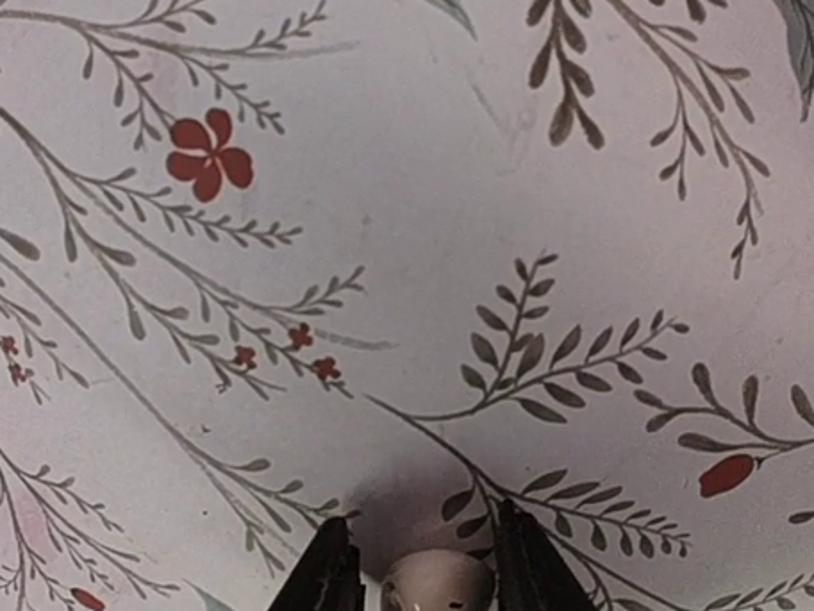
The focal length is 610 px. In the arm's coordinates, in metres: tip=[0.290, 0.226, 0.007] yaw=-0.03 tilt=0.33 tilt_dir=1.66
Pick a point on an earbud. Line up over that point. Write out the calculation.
Earbud: at (436, 590)
Spot straight below the gripper: (428, 540)
Gap right in the picture ≈ 0.001 m
Gap up in the picture ≈ -0.002 m
Picture right, in the arm's axes = (cos(yaw), sin(yaw)) = (cos(-0.03), sin(-0.03)) = (1.000, -0.030)
Picture up, in the arm's axes = (-sin(yaw), cos(yaw)) = (0.030, 1.000)
Move = gap right × picture right + gap up × picture up = 0.001 × (1.000, -0.030) + (-0.002) × (0.030, 1.000) = (0.001, -0.002) m
New position = tip + move = (0.290, 0.226) + (0.001, -0.002) = (0.291, 0.224) m
Length of the move = √(0.001² + (-0.002)²) = 0.002 m
Lined up before moving (within 0.02 m)? 0.002 < 0.02, so yes
